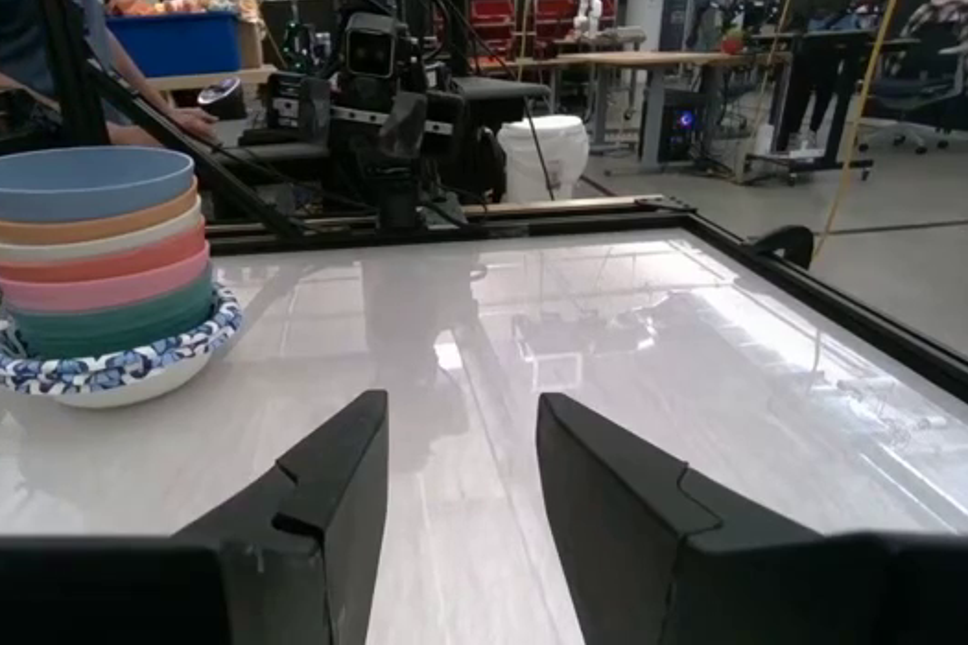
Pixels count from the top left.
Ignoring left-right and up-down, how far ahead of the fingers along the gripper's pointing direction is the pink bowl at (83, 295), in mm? 279 mm
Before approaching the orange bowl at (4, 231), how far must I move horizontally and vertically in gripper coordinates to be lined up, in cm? left by 26.2 cm and down by 2.5 cm
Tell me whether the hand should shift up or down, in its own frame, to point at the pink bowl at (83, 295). down
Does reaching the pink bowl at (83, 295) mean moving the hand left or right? left
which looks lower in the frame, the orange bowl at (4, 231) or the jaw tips the jaw tips
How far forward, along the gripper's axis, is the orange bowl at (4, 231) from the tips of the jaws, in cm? 27.1 cm
